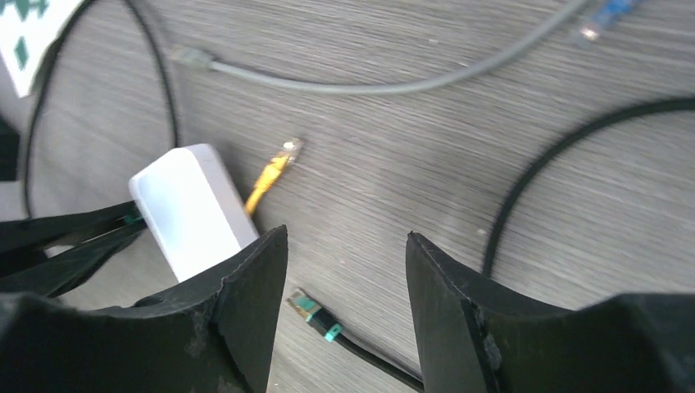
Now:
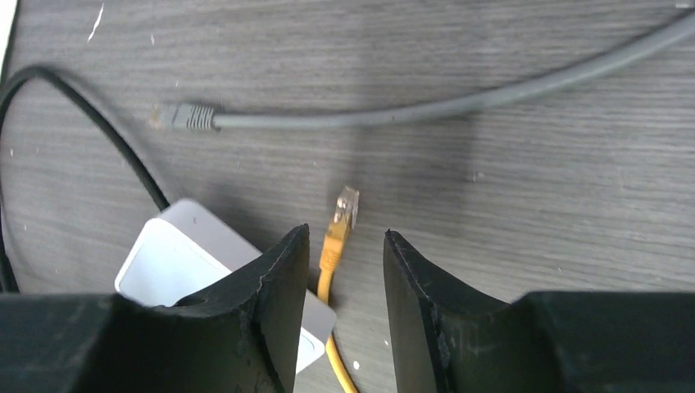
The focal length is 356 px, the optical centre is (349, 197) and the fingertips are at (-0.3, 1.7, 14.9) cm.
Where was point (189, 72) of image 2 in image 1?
[206, 30]
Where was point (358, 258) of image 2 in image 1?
[293, 190]
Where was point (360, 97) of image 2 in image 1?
[303, 73]
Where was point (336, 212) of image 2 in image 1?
[281, 150]
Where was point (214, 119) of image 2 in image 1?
[211, 63]
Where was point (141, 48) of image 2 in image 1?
[181, 6]
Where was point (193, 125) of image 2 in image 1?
[196, 63]
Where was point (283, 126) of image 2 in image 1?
[255, 80]
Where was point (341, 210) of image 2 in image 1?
[285, 150]
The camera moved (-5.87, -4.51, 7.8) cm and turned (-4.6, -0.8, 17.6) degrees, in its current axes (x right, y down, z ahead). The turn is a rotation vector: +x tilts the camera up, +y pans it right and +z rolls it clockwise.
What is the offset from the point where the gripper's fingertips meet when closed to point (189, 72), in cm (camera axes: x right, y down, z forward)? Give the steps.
Same point in image 1: (206, 30)
Lens distortion: small
Corrected for the turn = (206, 30) rotated by (4.6, 0.8, -17.6) degrees = (157, 48)
Disparity in x = 157 - 189 = -32 px
Pixels from centre = 157 - 349 = -192 px
Depth = (focal length * move right - pixels from centre * move ahead) / disparity = (356 * (-5.87) - (-192) * 7.8) / (-32) = (-2089.72 - (-1497.6)) / (-32) = -592.12 / (-32) = 18.5 cm
Right of the camera = (x - centre x) * depth / focal length = (189 - 349) * 18.5 / 356 = -8.3 cm
Down from the camera = (y - centre y) * depth / focal length = (72 - 197) * 18.5 / 356 = -6.5 cm
Offset = (right, down, depth) - fingertips = (-8.3, -6.5, 18.5) - (-0.3, 1.7, 14.9) = (-8.0, -8.2, 3.6) cm
If I closed now, would that point be between the fingertips? no
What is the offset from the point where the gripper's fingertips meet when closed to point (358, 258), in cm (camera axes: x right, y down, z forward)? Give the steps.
Same point in image 1: (293, 190)
Lens distortion: small
Corrected for the turn = (293, 190) rotated by (4.6, 0.8, -17.6) degrees = (294, 178)
Disparity in y = 178 - 258 = -80 px
Pixels from centre = 178 - 197 = -19 px
Depth = (focal length * move down - pixels from centre * move ahead) / disparity = (356 * (-4.51) - (-19) * 7.8) / (-80) = (-1605.56 - (-148.2)) / (-80) = -1457.36 / (-80) = 18.2 cm
Right of the camera = (x - centre x) * depth / focal length = (358 - 349) * 18.2 / 356 = 0.5 cm
Down from the camera = (y - centre y) * depth / focal length = (258 - 197) * 18.2 / 356 = 3.1 cm
Offset = (right, down, depth) - fingertips = (0.5, 3.1, 18.2) - (-0.3, 1.7, 14.9) = (0.8, 1.4, 3.3) cm
If I closed now, would that point be between the fingertips? no
